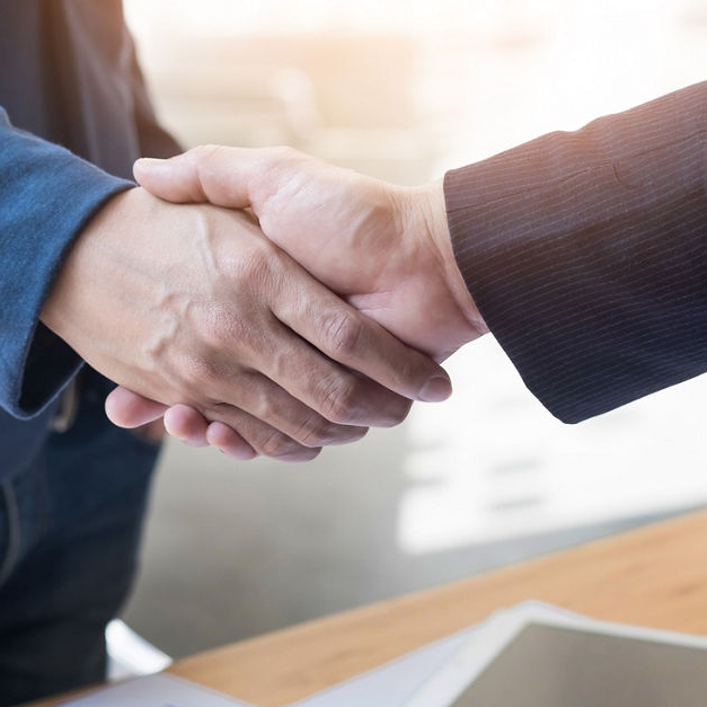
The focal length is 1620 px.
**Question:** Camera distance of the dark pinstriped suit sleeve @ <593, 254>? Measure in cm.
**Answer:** 75.1 centimetres.

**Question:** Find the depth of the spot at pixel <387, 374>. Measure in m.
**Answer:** It's roughly 0.795 metres from the lens.

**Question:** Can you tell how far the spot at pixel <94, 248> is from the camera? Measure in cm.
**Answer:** Estimated at 78.8 centimetres.

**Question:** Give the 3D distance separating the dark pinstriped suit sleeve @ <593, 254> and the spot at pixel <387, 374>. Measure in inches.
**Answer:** ~4.7 inches

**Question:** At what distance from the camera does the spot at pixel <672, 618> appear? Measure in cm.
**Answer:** Somewhere near 88.3 centimetres.

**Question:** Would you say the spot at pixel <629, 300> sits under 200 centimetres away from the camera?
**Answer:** yes

